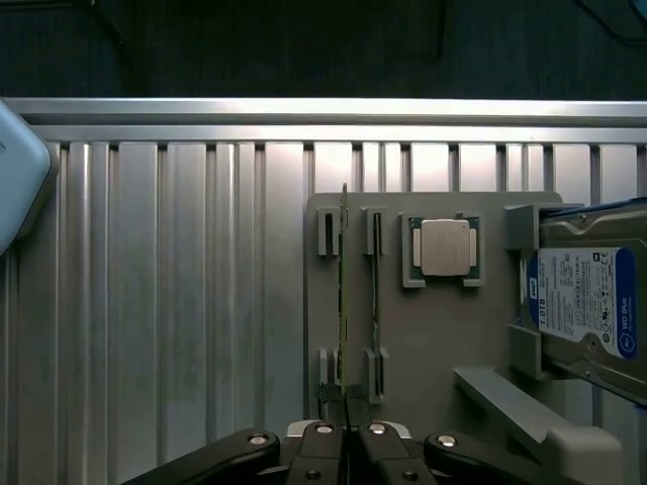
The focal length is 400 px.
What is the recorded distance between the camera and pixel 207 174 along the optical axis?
1.071 feet

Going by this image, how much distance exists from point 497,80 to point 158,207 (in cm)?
119.3

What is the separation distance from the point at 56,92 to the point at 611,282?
1.395m

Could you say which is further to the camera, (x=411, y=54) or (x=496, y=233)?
(x=411, y=54)

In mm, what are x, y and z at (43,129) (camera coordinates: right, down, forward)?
(-227, -96, 321)

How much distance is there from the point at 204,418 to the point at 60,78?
4.057 ft

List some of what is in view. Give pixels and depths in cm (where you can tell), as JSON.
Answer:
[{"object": "square silver processor chip", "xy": [445, 249], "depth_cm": 30.3}, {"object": "hard drive", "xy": [586, 303], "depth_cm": 23.5}, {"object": "ram", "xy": [345, 293]}, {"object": "grey holder", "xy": [425, 355], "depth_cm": 31.5}, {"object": "ribbed metal worktop", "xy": [183, 303], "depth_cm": 32.0}]

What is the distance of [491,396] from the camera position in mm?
261

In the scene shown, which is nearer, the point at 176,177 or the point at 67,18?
the point at 176,177

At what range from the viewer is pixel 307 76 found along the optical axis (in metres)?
1.170

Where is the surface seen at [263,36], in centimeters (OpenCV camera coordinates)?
(-17.6, -62.4, 117.1)

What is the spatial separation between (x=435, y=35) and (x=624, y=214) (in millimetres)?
1179

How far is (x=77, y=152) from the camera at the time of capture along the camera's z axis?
0.321 meters

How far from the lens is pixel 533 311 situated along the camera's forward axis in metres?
0.292

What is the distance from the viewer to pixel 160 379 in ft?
1.050

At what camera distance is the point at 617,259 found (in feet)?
0.694

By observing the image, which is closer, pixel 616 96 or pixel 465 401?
pixel 465 401

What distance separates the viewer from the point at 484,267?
306mm
